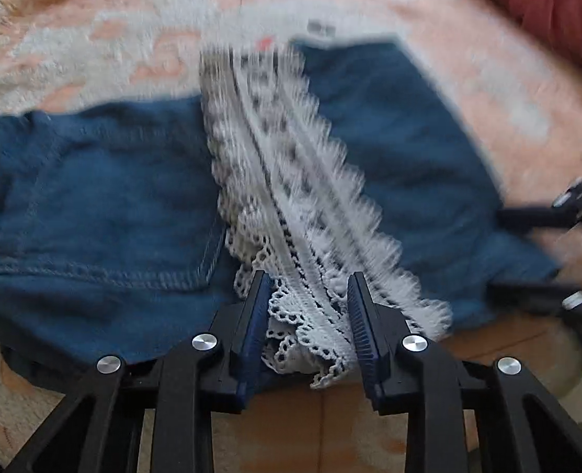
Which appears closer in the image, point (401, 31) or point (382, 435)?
point (382, 435)

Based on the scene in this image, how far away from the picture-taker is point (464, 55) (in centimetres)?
32.2

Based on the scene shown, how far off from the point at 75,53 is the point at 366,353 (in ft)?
1.180

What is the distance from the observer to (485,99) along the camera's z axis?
0.883 ft

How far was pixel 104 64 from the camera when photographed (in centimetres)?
22.9

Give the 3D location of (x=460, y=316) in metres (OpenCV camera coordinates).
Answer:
(0.078, 0.039, 0.131)

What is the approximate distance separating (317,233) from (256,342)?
0.062 m

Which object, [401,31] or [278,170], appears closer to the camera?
[278,170]

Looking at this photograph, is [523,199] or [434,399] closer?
[434,399]

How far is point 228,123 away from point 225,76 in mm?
39

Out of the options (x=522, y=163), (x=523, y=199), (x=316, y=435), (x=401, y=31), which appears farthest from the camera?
(x=401, y=31)

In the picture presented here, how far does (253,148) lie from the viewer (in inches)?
6.02

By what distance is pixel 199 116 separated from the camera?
17.5cm

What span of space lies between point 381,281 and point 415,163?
7.8 centimetres

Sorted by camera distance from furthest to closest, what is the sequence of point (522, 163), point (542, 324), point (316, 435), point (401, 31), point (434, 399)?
point (401, 31) → point (522, 163) → point (542, 324) → point (316, 435) → point (434, 399)

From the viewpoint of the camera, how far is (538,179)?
206 mm

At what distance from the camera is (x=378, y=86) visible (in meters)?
0.201

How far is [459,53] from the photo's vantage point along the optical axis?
12.75 inches

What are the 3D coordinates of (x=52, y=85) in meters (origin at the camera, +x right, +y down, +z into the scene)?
(-0.224, -0.129, 0.210)

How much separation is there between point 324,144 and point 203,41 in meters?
0.194

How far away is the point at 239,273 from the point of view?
0.135 meters

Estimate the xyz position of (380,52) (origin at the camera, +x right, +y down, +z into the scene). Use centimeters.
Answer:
(7.0, -14.6, 21.8)

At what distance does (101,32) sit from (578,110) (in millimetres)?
652
